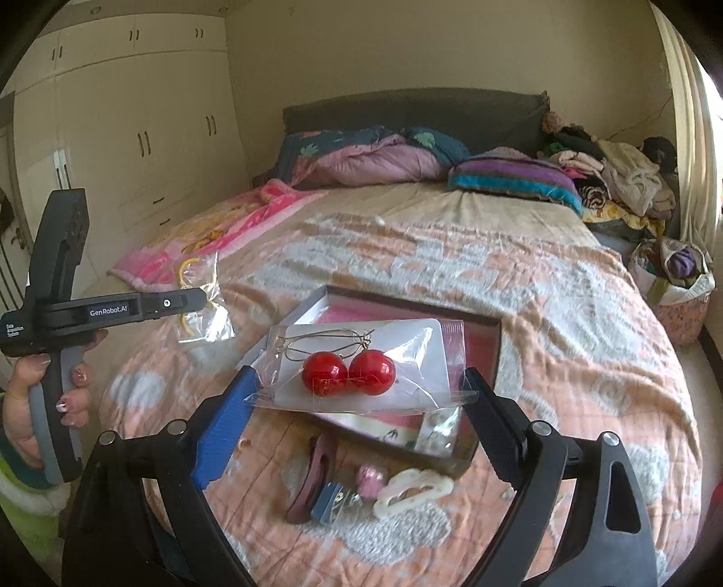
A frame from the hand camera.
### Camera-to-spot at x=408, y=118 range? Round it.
approx. 1.72 metres

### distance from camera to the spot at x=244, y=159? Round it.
approx. 2.59 metres

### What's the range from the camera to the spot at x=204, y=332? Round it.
approx. 0.21 metres

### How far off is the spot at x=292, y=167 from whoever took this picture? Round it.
approx. 1.32 metres

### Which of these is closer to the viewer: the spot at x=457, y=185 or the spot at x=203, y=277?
the spot at x=203, y=277

